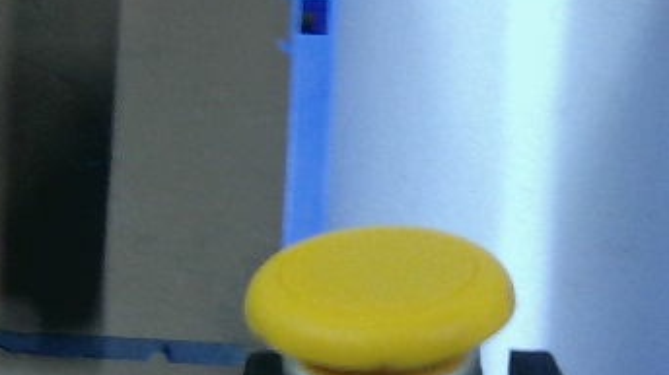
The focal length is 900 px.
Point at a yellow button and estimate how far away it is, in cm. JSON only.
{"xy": [370, 300], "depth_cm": 14.1}
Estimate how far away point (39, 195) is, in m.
0.386
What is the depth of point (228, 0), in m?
0.388
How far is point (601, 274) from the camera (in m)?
0.368
